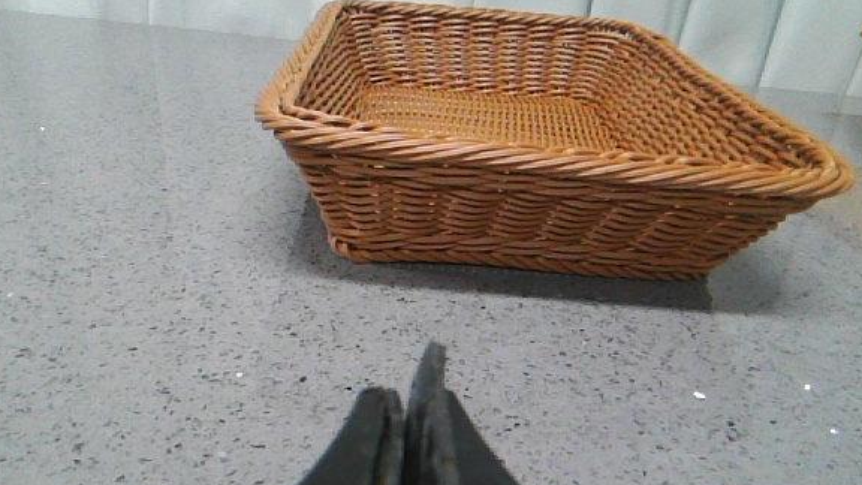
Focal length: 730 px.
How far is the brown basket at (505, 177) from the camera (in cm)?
29.4
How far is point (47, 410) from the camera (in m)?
0.221
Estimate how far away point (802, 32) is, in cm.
74.2
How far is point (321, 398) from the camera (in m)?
0.238
